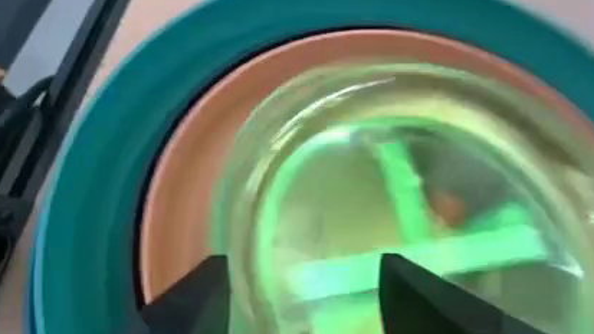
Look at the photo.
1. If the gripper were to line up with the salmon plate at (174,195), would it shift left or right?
left
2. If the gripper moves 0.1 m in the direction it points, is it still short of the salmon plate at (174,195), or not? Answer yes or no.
no
